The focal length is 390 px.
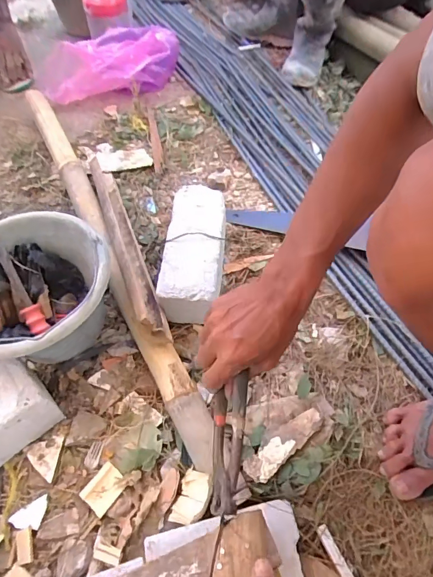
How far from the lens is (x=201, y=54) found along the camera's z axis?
4.129 feet

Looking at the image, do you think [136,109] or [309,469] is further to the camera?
[136,109]

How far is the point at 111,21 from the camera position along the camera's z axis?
1272 millimetres

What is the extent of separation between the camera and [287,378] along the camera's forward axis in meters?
0.650

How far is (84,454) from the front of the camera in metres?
0.603

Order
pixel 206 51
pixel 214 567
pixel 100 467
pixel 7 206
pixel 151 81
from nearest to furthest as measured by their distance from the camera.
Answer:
pixel 214 567, pixel 100 467, pixel 7 206, pixel 151 81, pixel 206 51

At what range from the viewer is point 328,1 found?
96.0cm

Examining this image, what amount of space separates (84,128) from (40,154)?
0.166 metres

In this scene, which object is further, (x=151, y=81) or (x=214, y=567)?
(x=151, y=81)

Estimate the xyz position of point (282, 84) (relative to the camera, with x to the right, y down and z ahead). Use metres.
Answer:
(0.192, -0.591, 1.120)

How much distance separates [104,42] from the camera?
1143 mm

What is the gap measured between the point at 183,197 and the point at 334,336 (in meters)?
0.385

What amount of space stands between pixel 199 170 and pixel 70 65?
506mm

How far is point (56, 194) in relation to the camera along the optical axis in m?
0.896

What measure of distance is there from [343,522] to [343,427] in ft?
0.414

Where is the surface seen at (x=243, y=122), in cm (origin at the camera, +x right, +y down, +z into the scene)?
(7.1, -44.0, 102.2)

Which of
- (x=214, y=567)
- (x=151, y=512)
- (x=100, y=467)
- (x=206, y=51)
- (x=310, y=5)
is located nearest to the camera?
(x=214, y=567)

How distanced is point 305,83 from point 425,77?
1.005 metres

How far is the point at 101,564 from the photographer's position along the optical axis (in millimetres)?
508

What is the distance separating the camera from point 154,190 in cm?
90.6

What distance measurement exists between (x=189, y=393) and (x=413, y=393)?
354 millimetres

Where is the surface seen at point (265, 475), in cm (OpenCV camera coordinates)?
(7.0, 26.8, 55.2)
